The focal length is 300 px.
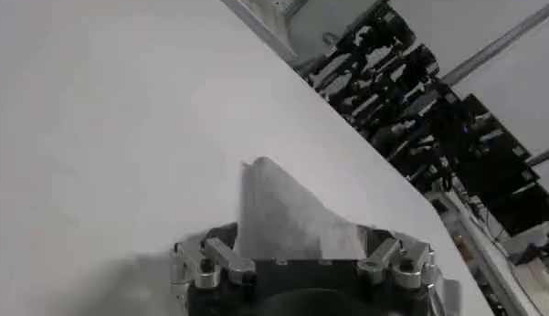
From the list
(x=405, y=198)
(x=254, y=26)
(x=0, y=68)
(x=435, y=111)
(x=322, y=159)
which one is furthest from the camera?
(x=435, y=111)

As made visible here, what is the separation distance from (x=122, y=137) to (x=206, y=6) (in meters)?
0.343

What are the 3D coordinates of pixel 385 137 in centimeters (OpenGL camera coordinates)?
(60.1, 11.0, -161.1)

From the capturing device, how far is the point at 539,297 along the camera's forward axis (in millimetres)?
1430

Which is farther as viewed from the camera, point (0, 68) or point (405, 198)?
point (405, 198)

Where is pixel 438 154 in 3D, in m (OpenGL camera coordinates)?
(0.865, 0.017, -1.569)

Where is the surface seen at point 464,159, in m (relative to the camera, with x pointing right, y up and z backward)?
(1.139, -0.008, -1.773)

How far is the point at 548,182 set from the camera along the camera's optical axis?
2520 mm

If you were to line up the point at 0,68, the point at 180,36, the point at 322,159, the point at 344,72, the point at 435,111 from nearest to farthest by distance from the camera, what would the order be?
the point at 0,68 < the point at 180,36 < the point at 322,159 < the point at 344,72 < the point at 435,111

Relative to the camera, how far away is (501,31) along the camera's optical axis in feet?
5.436

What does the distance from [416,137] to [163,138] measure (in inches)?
58.34

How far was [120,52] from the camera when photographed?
0.257 m

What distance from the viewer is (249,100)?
39.5 centimetres

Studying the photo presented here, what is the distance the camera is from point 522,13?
5.241 ft

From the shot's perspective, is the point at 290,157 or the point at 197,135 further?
the point at 290,157

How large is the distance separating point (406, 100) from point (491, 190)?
0.848 metres

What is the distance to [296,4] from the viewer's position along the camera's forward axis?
3.934 ft

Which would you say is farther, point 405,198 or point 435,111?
point 435,111

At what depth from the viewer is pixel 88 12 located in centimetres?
25.5

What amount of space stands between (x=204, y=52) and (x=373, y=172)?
16.95 inches

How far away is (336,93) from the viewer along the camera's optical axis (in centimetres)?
113.8

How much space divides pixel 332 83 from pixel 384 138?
24.21 inches

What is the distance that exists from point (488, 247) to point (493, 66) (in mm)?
1094
